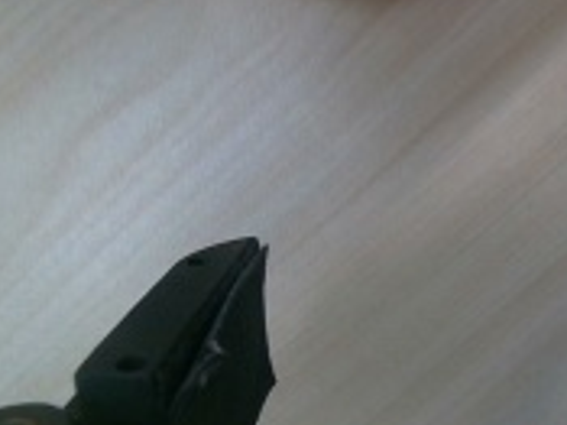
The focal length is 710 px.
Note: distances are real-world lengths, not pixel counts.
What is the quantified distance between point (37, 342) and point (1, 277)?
0.056 feet

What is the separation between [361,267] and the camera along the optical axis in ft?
0.56

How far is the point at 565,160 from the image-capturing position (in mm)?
167

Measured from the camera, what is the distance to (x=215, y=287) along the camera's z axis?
8.9cm

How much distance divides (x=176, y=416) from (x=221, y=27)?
117mm

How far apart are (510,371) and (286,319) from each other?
2.28 inches

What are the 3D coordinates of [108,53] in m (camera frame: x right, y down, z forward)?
(-0.039, -0.036, 0.173)

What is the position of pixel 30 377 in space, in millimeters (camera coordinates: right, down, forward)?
(-58, 39, 177)

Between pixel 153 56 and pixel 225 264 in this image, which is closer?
pixel 225 264

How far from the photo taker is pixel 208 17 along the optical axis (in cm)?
17.1

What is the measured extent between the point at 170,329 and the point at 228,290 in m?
0.01

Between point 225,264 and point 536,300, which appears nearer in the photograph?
point 225,264

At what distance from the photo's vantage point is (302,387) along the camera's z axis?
174mm

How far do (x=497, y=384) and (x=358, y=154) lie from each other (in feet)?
0.22

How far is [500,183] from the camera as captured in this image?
6.63 inches

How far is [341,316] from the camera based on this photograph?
17.2 cm

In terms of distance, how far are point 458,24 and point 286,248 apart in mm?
68

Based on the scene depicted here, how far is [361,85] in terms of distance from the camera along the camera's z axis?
0.556ft

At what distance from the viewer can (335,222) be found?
17.1 centimetres

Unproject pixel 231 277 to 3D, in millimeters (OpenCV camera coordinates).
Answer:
(-6, 8, 94)
